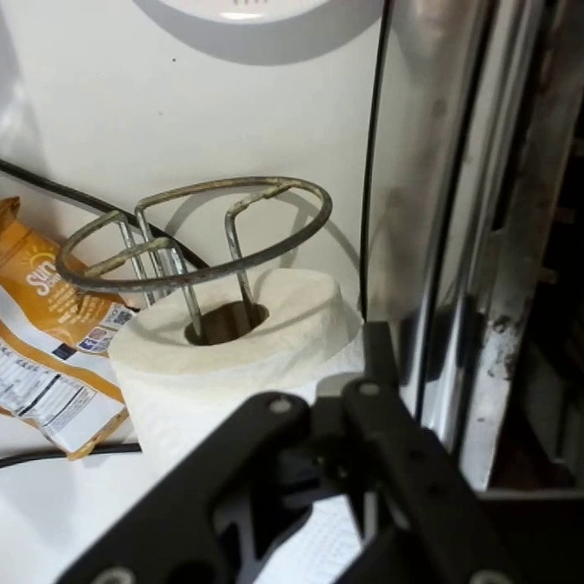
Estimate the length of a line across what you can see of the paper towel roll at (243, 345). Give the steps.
True span ≈ 11.8 cm
Edge pixels: (126, 404), (341, 297)
Span in pixels = √((341 − 126)² + (404 − 297)²) = 240 px
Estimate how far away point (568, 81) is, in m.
0.127
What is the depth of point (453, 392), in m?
0.158
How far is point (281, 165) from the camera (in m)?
0.320
